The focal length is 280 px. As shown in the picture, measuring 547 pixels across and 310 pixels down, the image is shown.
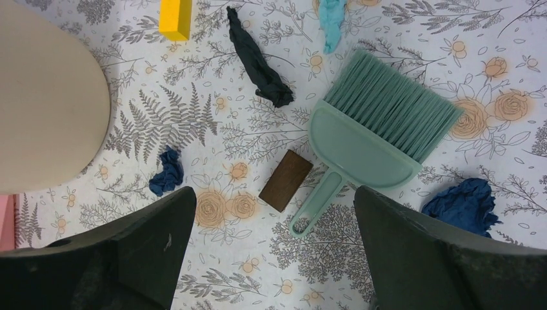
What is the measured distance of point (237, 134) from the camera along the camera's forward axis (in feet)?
1.037

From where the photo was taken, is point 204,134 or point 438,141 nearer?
point 438,141

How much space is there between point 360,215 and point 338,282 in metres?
0.174

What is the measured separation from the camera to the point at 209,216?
31.9cm

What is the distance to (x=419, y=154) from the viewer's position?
266mm

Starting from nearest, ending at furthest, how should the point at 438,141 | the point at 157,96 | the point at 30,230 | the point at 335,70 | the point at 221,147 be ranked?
the point at 438,141
the point at 335,70
the point at 221,147
the point at 157,96
the point at 30,230

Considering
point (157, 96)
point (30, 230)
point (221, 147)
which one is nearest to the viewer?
point (221, 147)

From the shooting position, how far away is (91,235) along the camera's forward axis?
0.083 m

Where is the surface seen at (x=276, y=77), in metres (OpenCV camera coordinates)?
(0.000, -0.083, 0.290)

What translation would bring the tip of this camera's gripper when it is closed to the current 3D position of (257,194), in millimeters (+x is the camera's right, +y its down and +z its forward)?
(-20, 21, 159)

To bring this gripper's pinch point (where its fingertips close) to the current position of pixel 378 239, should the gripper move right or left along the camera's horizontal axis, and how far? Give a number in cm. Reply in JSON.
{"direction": "right", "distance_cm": 4.4}

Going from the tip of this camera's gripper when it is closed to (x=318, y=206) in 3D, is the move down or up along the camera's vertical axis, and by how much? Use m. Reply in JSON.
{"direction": "down", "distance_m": 0.032}

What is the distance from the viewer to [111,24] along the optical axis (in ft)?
1.186

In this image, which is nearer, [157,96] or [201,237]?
[201,237]

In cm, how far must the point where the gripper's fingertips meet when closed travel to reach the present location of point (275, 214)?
15.9

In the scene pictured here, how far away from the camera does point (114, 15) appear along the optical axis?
361 mm

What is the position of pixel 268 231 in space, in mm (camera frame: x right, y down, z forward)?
(-8, 80, 303)

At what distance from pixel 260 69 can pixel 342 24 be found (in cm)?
9.9

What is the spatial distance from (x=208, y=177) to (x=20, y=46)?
0.681ft

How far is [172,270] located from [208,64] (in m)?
0.265

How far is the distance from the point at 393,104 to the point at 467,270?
236mm

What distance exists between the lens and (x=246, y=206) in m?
0.310

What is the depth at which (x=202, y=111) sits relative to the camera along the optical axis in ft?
1.073

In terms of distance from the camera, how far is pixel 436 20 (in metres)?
0.275

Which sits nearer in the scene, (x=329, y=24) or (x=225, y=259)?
(x=329, y=24)

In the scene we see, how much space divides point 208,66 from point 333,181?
0.195 m

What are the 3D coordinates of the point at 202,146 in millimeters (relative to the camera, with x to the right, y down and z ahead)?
(-86, -14, 325)
